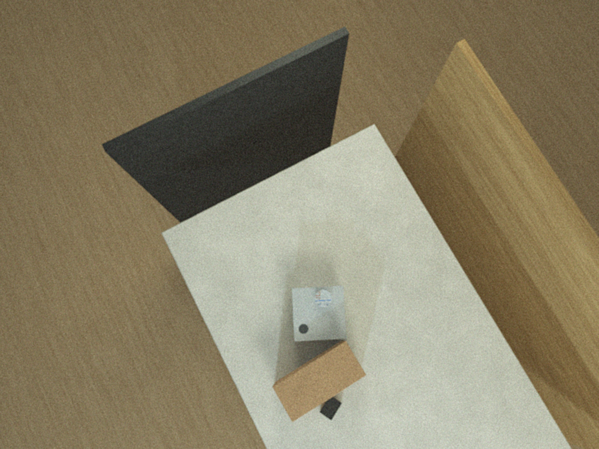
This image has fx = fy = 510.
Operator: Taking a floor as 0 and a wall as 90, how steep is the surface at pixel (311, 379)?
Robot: 0°
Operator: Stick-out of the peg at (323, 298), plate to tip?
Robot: 0.012 meters
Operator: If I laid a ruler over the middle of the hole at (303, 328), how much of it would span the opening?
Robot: 0.022 meters
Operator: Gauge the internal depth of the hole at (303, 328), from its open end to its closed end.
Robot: 0.024 meters
